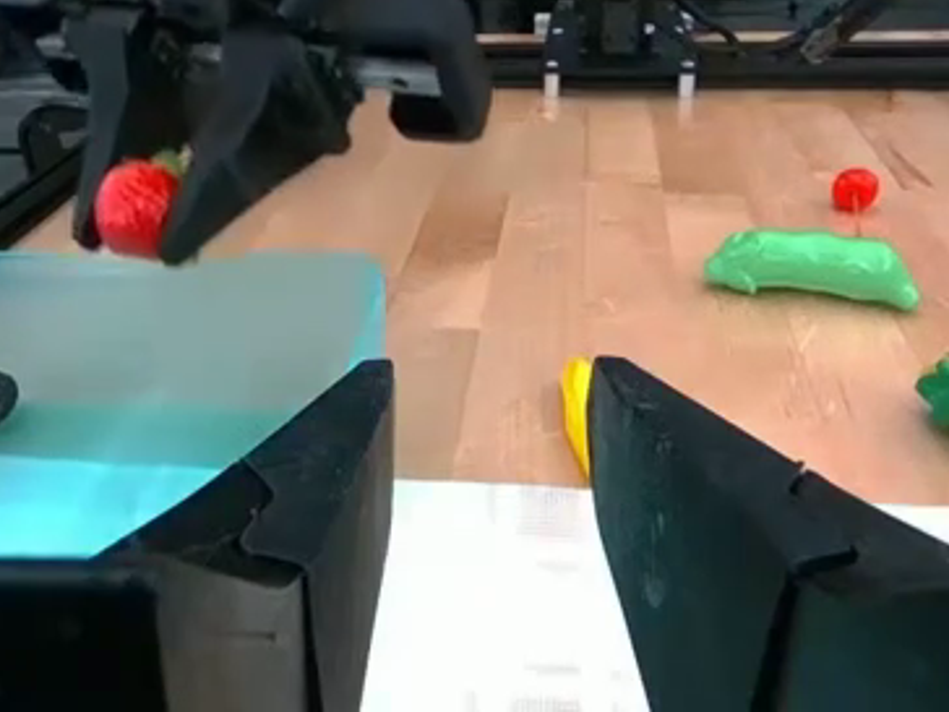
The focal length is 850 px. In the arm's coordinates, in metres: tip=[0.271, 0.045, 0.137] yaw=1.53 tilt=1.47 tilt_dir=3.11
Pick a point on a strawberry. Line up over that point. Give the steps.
Strawberry: pixel (131, 207)
Going straight down, the gripper lands: below the image
Gap right in the image ~ -0.102 m
Gap up in the image ~ 0.152 m
Image right, in the arm's axes = (cos(yaw), sin(yaw)) = (cos(1.53), sin(1.53)) = (0.041, 0.999)
Image up, in the arm's axes = (-sin(yaw), cos(yaw)) = (-0.999, 0.041)
Move = gap right * image right + gap up * image up = -0.102 * (0.041, 0.999) + 0.152 * (-0.999, 0.041) = (-0.156, -0.096) m
New position = tip + move = (0.271, 0.045) + (-0.156, -0.096) = (0.115, -0.051) m
Length of the move = sqrt((-0.156)**2 + (-0.096)**2) = 0.183 m
Lined up before the move (within 0.02 m)? 0.183 >= 0.02, so no
